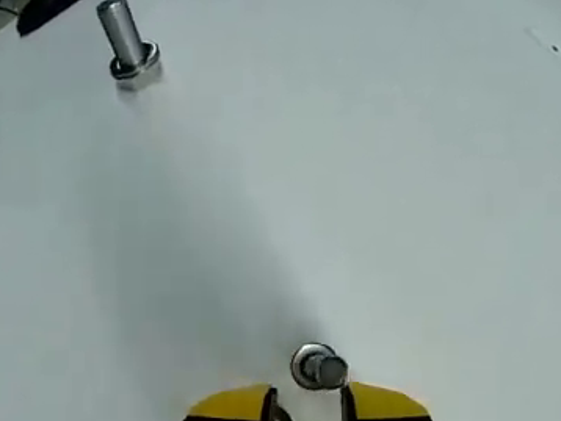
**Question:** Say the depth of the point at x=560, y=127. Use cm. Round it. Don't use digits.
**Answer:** nineteen centimetres

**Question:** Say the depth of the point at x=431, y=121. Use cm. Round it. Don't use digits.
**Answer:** eighteen centimetres

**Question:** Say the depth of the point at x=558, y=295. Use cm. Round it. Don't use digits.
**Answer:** thirteen centimetres

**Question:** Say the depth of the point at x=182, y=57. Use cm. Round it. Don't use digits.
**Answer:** twenty-two centimetres

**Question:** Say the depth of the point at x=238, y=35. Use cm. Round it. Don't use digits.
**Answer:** twenty-three centimetres

